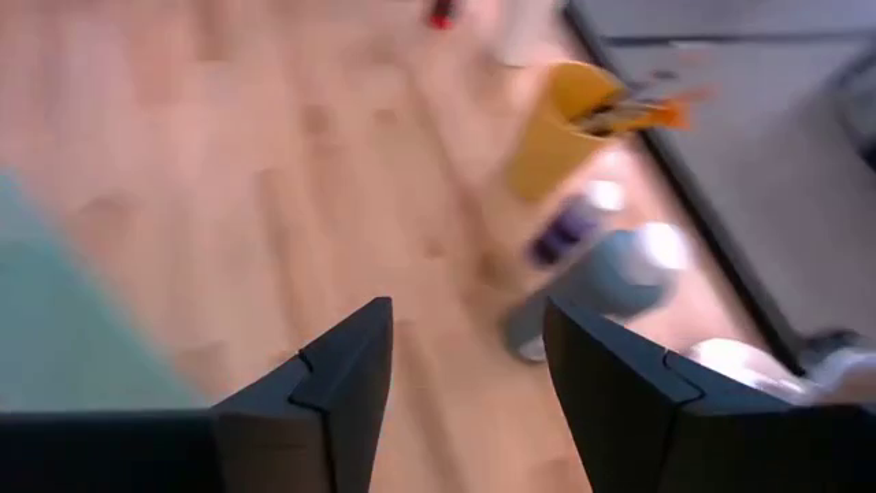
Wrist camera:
Input: How far ahead of the fingertips, along the approach axis, is the white cap near (659, 258) in millimeters? Number only.
Output: 104
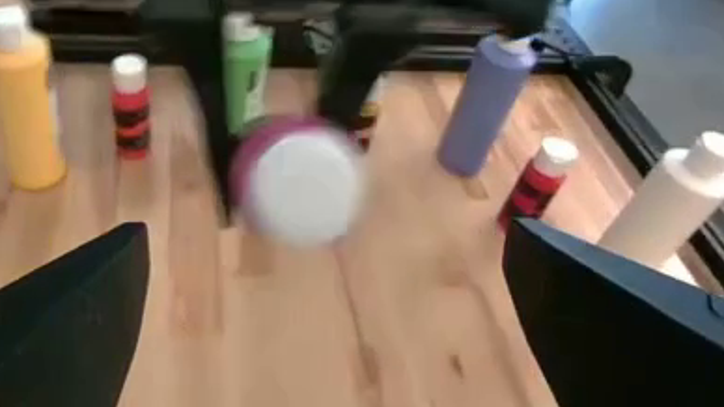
Input: How far ahead of the fingertips, along the approach axis, is the yellow bottle near (15, 49) in millimeters? Number only.
Output: 341
